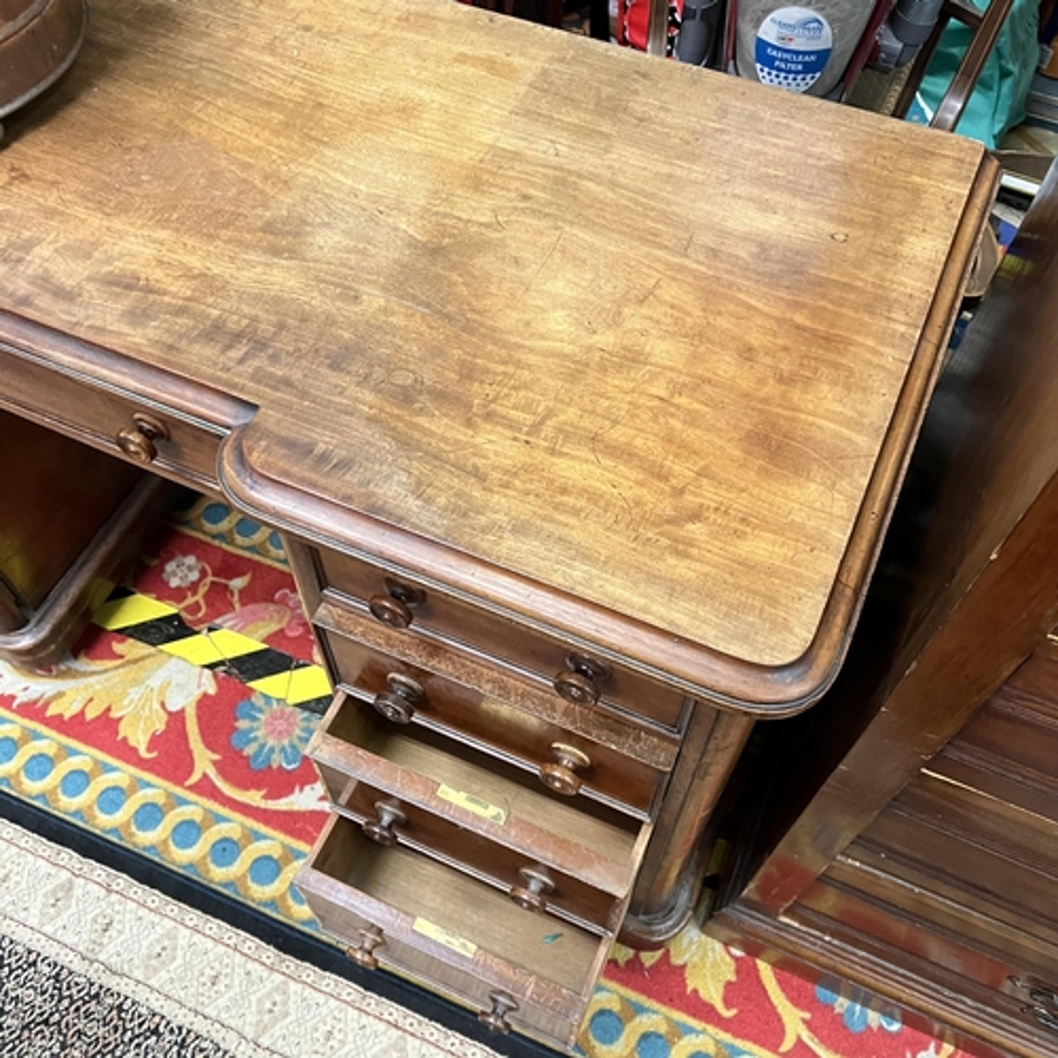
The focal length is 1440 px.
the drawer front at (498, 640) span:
0.35 meters
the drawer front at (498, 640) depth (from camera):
1.30 meters
